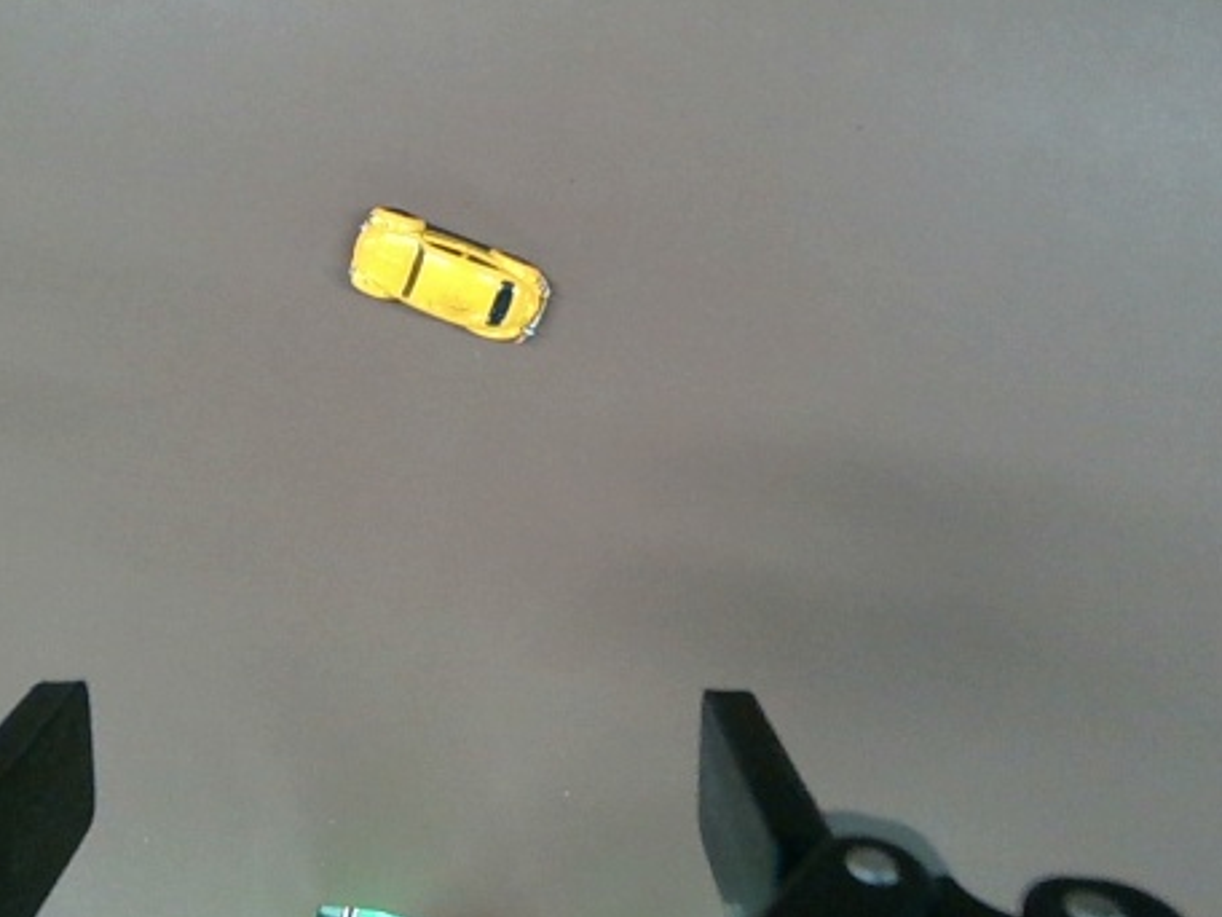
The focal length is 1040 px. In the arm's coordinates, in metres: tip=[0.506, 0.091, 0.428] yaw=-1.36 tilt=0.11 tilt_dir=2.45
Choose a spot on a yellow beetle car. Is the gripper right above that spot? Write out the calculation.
Yellow beetle car: pixel (486, 290)
Going straight down, the gripper lands at: (507, 308)
Error right in the picture ≈ -0.011 m
Error up in the picture ≈ 0.011 m
Picture right, in the arm's axes = (cos(yaw), sin(yaw)) = (cos(-1.36), sin(-1.36)) = (0.209, -0.978)
Picture up, in the arm's axes = (-sin(yaw), cos(yaw)) = (0.978, 0.209)
Move = error right × picture right + error up × picture up = -0.011 × (0.209, -0.978) + 0.011 × (0.978, 0.209) = (0.008, 0.013) m
Goal = tip + move = (0.506, 0.091) + (0.008, 0.013) = (0.514, 0.104) m
Length of the move = √(0.008² + 0.013²) = 0.015 m
Lined up (within 0.02 m)? 0.015 < 0.02, so yes
